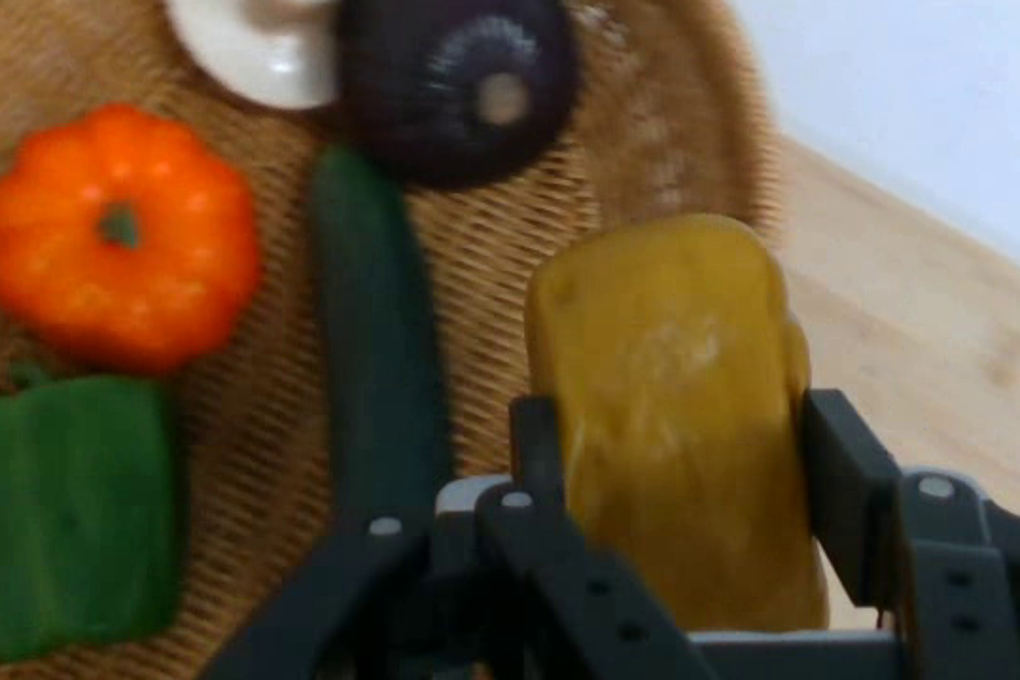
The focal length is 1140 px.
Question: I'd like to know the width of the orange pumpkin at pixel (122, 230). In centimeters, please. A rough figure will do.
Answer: 8 cm.

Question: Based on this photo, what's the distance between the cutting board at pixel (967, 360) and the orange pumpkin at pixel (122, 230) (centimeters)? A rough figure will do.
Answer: 29 cm.

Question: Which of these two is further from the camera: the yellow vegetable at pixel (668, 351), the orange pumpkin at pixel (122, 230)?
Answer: The orange pumpkin.

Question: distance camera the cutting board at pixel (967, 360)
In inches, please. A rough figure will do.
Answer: 16 in.

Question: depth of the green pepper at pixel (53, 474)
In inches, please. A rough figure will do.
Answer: 12 in.

